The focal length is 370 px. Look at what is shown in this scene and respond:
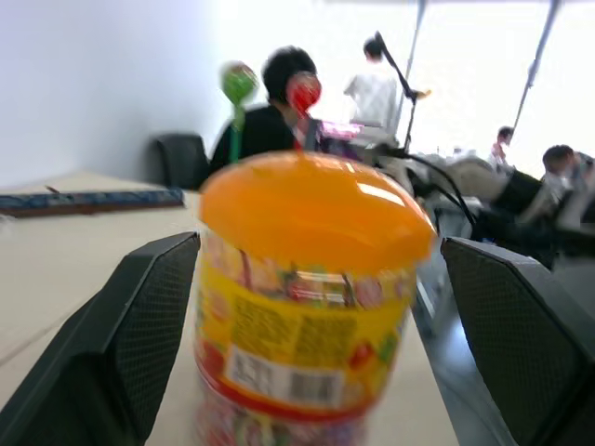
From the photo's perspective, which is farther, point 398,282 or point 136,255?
point 398,282

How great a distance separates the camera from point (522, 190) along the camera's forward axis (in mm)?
414

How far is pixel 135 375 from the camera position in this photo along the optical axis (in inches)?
2.50

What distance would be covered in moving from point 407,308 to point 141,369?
6.63 inches

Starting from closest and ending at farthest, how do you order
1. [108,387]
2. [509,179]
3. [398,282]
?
1. [108,387]
2. [398,282]
3. [509,179]

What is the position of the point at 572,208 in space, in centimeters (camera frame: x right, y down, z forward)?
(28.6, -1.8, 37.7)

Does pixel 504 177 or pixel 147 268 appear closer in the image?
pixel 147 268

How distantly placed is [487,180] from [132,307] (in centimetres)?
44.3

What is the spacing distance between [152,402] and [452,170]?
431mm

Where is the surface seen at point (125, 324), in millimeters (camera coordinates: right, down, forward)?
(-29, 16, 60)

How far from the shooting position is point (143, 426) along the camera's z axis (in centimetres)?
6.7

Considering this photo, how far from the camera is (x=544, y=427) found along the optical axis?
0.205 ft

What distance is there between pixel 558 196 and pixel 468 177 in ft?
0.305

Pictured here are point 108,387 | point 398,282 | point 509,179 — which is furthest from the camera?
point 509,179

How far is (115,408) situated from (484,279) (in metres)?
0.077

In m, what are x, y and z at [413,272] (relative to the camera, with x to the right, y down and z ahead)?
(0.062, 0.025, 0.195)

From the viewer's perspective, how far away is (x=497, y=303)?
2.94 inches

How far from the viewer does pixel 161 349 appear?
0.242ft

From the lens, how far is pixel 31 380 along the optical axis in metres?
0.054

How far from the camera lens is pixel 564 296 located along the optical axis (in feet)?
0.212

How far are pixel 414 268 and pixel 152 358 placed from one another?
153 mm

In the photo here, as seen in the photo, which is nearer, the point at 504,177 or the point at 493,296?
the point at 493,296

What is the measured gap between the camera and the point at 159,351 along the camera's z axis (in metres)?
0.073
